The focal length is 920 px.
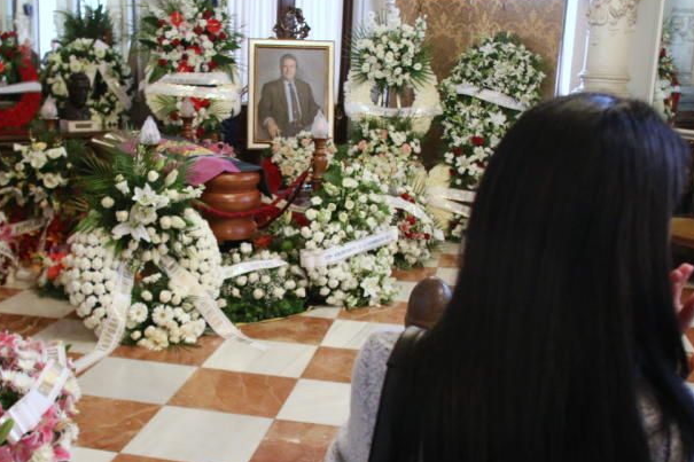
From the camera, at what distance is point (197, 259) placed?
204 inches

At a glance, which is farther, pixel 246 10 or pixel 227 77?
pixel 246 10

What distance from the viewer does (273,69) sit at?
8031 mm

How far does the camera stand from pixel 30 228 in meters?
6.61

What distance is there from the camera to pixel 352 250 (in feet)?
19.2

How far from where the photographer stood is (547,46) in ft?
26.5

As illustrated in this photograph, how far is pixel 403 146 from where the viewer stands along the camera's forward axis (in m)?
7.95

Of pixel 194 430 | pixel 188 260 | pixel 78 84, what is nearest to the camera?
pixel 194 430

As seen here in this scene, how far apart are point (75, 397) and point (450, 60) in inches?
221

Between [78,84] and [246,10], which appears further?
[246,10]

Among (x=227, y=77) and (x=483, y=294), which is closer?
(x=483, y=294)

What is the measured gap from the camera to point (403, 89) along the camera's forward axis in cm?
830

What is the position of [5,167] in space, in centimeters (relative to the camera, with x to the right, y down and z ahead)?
(-272, -50, 719)

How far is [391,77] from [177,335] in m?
3.85

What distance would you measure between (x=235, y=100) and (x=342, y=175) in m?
2.31

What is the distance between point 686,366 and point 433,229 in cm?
586

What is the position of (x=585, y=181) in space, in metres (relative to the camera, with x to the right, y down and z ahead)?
(0.28, -0.06, 1.10)

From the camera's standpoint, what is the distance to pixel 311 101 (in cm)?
814

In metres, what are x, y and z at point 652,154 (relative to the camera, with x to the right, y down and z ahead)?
(0.36, -0.09, 1.12)

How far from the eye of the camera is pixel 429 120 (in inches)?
324

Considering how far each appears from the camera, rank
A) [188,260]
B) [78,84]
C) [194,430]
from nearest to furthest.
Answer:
[194,430]
[188,260]
[78,84]

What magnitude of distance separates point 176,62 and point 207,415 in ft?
14.3

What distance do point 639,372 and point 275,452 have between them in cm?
281
